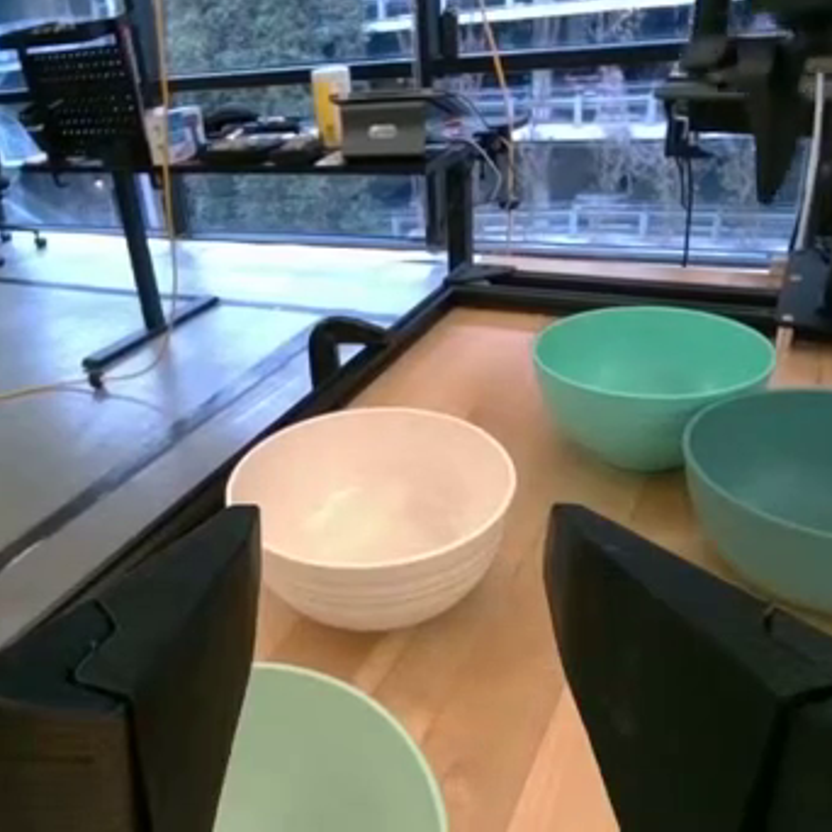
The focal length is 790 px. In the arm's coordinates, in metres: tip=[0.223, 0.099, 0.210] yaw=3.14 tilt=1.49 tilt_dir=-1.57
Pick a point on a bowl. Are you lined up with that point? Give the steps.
Bowl: pixel (380, 487)
Spot straight below the gripper: below the picture
Offset right in the picture: about 0.001 m
Offset up in the picture: about 0.305 m
Picture right, in the arm's axes = (cos(yaw), sin(yaw)) = (cos(3.14), sin(3.14)) = (-1.000, 0.002)
Picture up, in the arm's axes = (-sin(yaw), cos(yaw)) = (-0.002, -1.000)
Move = offset right * picture right + offset up * picture up = 0.001 * (-1.000, 0.002) + 0.305 * (-0.002, -1.000) = (-0.002, -0.305) m
Goal = tip + move = (0.223, 0.099) + (-0.002, -0.305) = (0.221, -0.206) m
Distance to move = sqrt((-0.002)^2 + (-0.305)^2) = 0.305 m
Lined up (within 0.02 m)? 0.305 >= 0.02, so no
